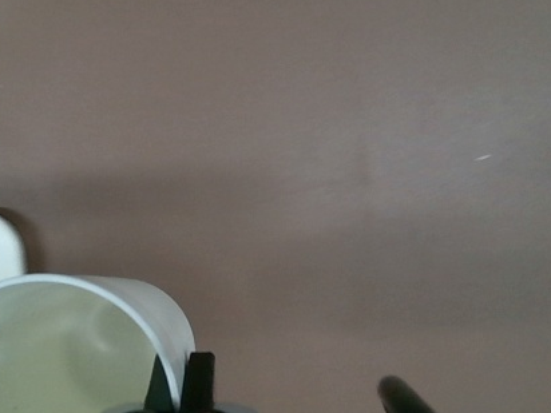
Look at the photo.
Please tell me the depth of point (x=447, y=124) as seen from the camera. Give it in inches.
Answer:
Its depth is about 13.4 inches.
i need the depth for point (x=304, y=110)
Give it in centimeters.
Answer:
Close to 33.5 centimeters.
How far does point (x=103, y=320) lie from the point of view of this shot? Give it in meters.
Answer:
Looks like 0.205 meters.
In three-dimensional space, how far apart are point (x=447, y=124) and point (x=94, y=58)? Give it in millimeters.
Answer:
Roughly 232 millimeters in a straight line.
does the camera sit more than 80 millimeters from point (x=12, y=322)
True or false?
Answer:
True.
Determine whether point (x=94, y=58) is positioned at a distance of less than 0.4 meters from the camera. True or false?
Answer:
True.
